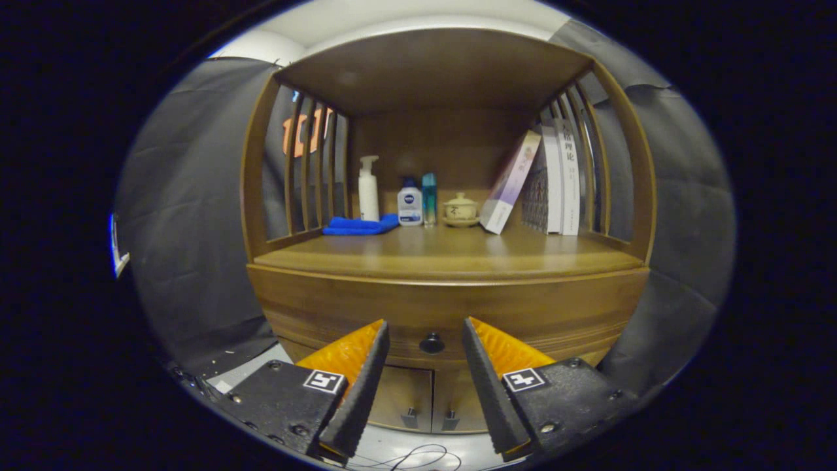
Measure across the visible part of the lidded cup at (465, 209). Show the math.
Physical size ≈ 7.6 cm
Edge pixels: (444, 209), (478, 209)
Size in pixels = 478 − 444 = 34 px
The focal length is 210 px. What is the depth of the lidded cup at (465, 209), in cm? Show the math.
Depth = focal length × physical size ÷ size in pixels = 210 × 7.6 ÷ 34 = 46.9 cm
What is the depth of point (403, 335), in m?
0.201
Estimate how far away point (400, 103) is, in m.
0.424
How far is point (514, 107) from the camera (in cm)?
40.9
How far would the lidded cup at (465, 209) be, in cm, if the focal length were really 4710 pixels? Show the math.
Depth = focal length × physical size ÷ size in pixels = 4710 × 7.6 ÷ 34 = 1052.8 cm
